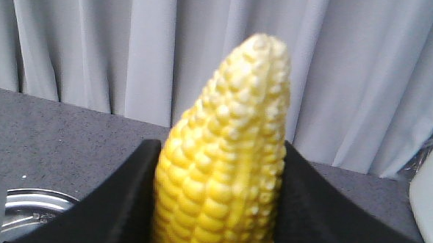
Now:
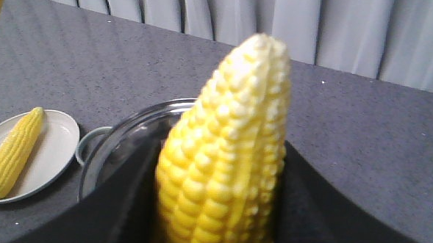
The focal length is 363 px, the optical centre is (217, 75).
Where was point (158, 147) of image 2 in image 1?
on the gripper
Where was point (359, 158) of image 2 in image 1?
hidden
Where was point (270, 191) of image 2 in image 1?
moved
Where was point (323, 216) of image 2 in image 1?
on the gripper
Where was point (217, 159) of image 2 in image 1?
moved
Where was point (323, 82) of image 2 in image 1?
hidden
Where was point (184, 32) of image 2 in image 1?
[21, 92]
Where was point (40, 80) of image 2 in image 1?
out of view
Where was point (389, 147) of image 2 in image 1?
hidden
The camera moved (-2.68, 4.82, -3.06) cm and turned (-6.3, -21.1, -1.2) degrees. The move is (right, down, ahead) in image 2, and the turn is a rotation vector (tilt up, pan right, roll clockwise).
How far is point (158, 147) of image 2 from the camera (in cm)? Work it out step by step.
Same point in image 1: it moves with the camera, so can't triangulate
Estimated depth ~ 10.9 cm
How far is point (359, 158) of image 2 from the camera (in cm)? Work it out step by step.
Same point in image 1: hidden, so can't triangulate
Estimated depth ~ 59.9 cm
